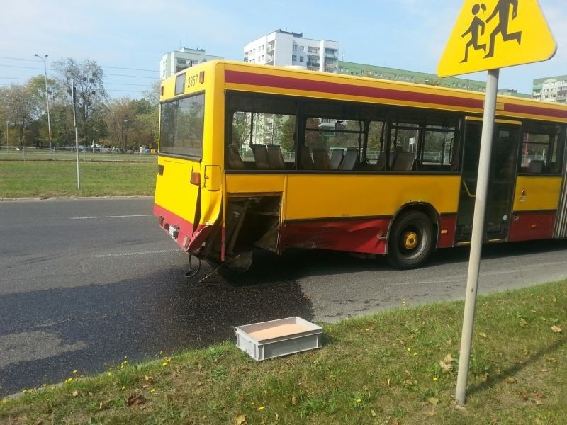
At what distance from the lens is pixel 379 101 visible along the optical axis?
23.0ft

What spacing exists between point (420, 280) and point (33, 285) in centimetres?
550

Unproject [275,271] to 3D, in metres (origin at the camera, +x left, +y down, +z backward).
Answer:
(0.13, 0.94, -7.44)

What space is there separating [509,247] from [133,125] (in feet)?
227

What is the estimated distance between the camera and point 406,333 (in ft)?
14.6

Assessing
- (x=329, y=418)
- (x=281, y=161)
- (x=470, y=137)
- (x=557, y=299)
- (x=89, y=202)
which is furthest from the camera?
(x=89, y=202)

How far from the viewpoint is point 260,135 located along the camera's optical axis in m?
6.53

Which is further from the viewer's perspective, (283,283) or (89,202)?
(89,202)

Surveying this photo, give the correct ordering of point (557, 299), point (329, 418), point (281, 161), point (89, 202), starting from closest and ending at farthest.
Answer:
point (329, 418) < point (557, 299) < point (281, 161) < point (89, 202)

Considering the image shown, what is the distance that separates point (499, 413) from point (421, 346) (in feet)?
3.40

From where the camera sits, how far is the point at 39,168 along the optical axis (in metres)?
26.3

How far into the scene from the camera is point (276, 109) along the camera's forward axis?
20.8ft

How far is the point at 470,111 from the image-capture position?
7824 millimetres

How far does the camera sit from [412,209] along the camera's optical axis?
7.66 metres

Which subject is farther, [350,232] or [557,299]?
[350,232]

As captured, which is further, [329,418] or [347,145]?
[347,145]

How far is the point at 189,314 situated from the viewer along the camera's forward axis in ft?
17.8

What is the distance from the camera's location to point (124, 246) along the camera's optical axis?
8703mm

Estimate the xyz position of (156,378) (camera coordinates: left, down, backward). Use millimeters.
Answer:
(957, 1250, -3529)

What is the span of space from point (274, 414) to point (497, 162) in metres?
6.86

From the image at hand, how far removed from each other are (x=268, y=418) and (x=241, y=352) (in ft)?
3.29

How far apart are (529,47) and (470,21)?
1.60 ft

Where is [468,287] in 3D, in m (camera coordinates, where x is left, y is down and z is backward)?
(-1.26, 0.51, -3.19)
